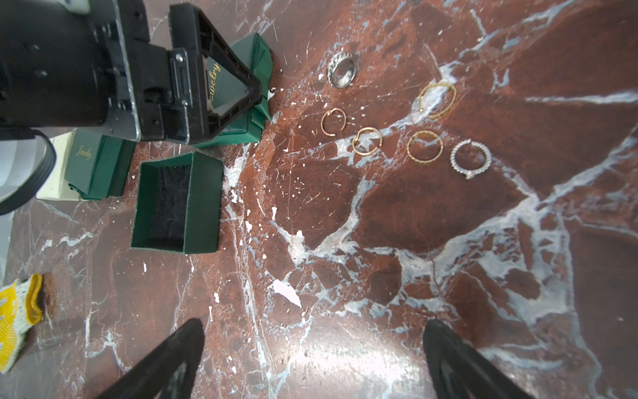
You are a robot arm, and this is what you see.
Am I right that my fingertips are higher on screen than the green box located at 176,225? no
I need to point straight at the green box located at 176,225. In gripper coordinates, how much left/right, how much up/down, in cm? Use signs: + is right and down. [-13.1, 2.9]
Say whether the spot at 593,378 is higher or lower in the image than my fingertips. lower
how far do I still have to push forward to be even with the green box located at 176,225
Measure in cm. 12.1
